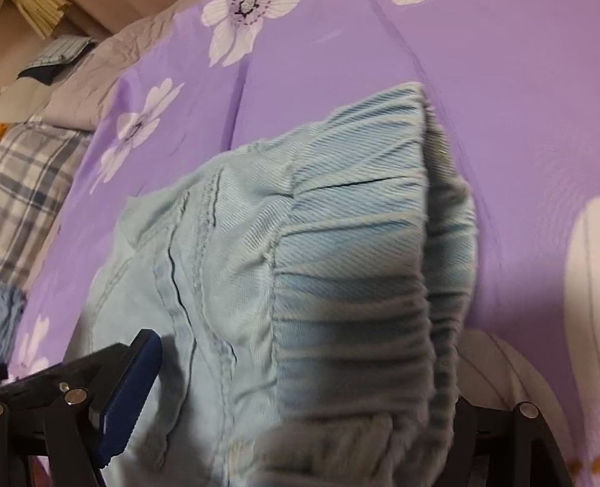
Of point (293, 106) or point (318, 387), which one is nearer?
point (318, 387)

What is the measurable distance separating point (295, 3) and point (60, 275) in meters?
0.508

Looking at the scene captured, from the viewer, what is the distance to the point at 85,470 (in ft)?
0.132

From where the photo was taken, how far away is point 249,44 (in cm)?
36.6

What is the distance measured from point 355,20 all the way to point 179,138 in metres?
0.233

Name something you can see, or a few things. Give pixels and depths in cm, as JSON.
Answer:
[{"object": "plaid pillow", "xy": [7, 203], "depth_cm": 54.1}]

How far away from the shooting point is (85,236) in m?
0.366

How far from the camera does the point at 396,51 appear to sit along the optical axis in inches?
7.38

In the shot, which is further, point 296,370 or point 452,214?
point 452,214

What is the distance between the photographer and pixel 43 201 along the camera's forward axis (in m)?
0.598

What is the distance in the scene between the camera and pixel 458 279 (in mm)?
86

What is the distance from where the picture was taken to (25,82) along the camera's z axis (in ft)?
2.508

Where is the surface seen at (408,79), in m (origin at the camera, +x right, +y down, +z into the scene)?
(0.069, -0.100, 0.165)

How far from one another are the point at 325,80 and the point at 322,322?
20.4 centimetres

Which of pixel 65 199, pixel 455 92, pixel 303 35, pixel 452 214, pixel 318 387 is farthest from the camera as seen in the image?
pixel 65 199

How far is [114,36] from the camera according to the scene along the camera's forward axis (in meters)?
0.782

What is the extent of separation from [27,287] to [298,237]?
0.754 m

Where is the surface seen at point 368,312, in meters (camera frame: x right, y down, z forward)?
(0.015, 0.015, 0.065)
